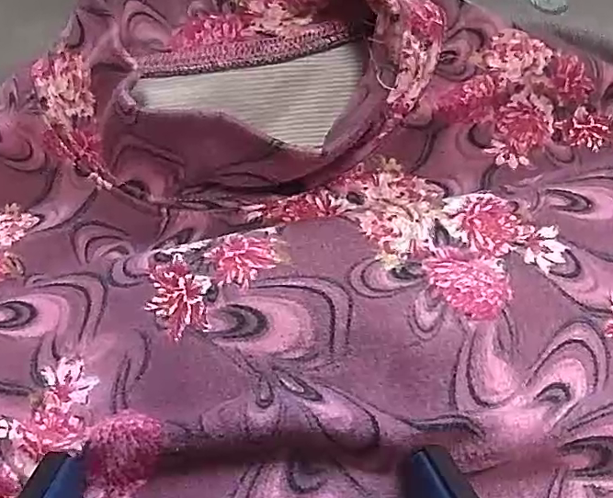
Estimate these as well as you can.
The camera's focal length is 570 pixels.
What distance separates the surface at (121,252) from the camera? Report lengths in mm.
171 mm
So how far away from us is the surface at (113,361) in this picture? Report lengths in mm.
134 mm
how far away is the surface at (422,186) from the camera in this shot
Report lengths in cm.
18.4 cm
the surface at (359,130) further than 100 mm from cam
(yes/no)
yes
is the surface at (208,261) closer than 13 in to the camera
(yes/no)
yes
